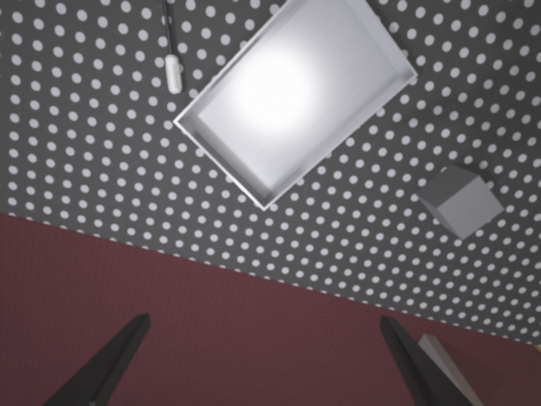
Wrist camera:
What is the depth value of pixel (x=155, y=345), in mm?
1679
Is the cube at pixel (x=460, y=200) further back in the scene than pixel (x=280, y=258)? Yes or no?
no
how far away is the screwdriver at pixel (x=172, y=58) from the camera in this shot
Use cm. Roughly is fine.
35
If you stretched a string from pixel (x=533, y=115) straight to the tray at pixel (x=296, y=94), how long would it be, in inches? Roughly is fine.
12
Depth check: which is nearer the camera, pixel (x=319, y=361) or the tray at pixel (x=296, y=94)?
tray at pixel (x=296, y=94)
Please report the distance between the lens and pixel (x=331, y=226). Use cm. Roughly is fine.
44
